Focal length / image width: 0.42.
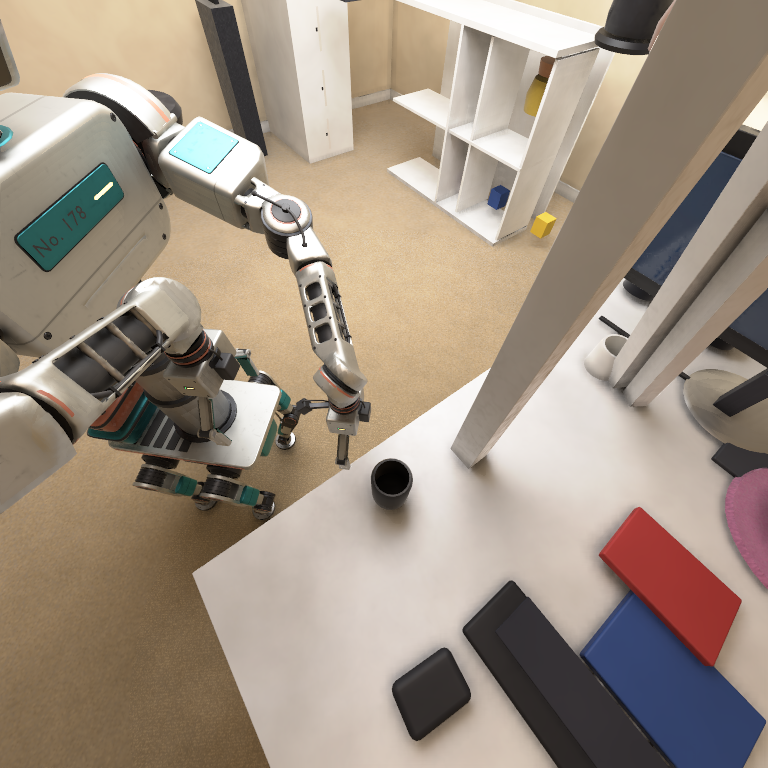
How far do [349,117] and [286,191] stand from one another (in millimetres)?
930

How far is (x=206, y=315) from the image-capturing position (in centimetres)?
212.0

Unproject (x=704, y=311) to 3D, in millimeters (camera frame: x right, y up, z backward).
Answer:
(579, 131, -623)

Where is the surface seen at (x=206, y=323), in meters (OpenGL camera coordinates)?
(-1.075, 0.366, -2.086)

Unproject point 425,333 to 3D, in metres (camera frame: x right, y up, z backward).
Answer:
(0.252, 0.306, -2.090)

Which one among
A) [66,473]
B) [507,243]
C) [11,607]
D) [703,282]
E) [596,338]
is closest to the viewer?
[703,282]

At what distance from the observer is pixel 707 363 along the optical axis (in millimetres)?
1085

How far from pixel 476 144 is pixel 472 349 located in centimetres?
139.5

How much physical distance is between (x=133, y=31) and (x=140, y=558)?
11.627 feet

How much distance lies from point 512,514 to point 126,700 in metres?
1.456

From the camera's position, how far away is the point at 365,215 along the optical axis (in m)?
2.729

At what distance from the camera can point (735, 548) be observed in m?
0.797

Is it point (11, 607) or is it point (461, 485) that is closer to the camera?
point (461, 485)

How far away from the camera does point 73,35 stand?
7.718 feet

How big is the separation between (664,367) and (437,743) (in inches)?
34.73

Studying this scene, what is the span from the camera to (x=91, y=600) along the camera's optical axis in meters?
1.325

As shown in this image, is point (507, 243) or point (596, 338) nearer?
point (596, 338)

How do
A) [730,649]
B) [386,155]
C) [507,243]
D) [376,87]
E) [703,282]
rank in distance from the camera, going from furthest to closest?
[376,87] > [386,155] > [507,243] > [730,649] > [703,282]

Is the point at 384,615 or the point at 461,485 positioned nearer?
the point at 384,615

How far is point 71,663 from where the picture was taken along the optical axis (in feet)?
4.014

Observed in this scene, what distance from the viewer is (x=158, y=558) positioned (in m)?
1.407

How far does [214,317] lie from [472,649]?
209.6cm

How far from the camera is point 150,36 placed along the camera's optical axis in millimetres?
2564
